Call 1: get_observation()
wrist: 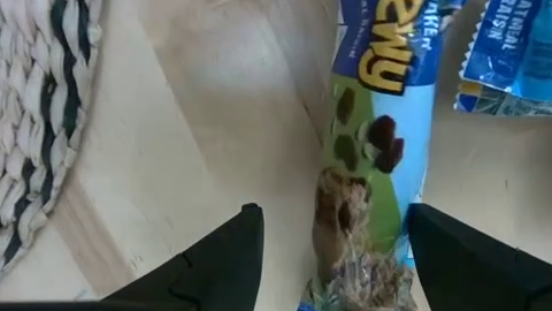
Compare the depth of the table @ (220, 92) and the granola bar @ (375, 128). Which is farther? The table.
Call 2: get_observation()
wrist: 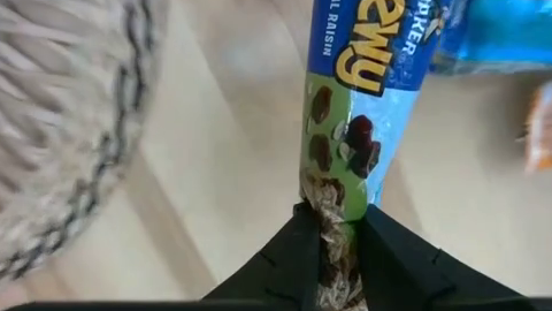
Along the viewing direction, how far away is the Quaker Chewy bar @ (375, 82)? Around 0.083 m.
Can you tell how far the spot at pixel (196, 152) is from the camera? Around 0.164 m.
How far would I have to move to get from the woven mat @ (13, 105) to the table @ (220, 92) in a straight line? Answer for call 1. Around 0.063 m.
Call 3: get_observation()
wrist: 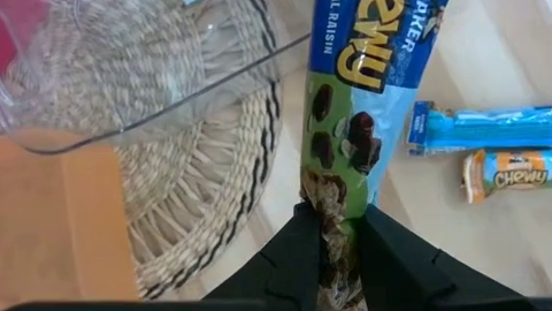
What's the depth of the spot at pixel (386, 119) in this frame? Around 0.086 m.
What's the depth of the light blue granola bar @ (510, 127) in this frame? Around 0.247 m.
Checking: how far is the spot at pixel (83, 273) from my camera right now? Around 0.263 m.
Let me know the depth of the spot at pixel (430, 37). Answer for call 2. Around 0.081 m.
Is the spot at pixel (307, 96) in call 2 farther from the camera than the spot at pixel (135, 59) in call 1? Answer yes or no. No.
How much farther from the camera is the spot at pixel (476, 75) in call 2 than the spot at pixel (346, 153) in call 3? 0.048 m.
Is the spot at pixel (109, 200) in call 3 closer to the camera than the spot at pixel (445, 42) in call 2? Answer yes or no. No.
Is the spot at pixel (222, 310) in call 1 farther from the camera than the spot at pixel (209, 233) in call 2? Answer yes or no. No.
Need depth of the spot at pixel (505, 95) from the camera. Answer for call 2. Around 0.136 m.
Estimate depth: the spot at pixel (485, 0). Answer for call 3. Around 0.271 m.
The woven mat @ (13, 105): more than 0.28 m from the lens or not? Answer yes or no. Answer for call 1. No.
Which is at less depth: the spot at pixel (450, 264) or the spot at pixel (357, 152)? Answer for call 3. The spot at pixel (450, 264).
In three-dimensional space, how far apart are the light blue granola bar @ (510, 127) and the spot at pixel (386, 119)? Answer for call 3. Around 0.213 m.
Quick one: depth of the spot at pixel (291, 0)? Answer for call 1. Around 0.103 m.
